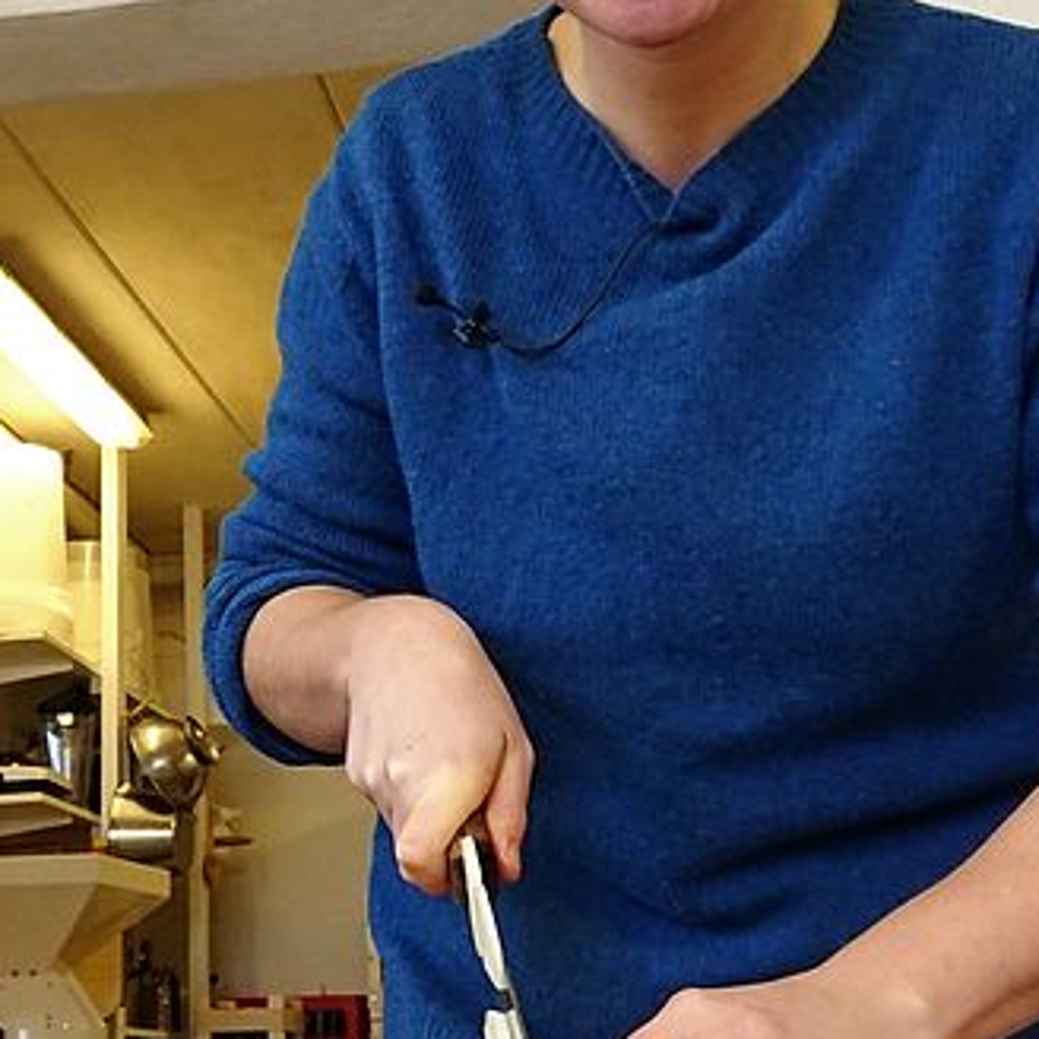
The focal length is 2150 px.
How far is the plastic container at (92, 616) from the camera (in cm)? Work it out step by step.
Edges: (129, 547), (140, 697)
Real size ≈ 39.5 cm
Apparent size = √((140 - 129)² + (697 - 547)²) = 150 px
Distance from the camera = focal length × real size / apparent size = 2150 × 39.5 / 150 = 566.2 cm
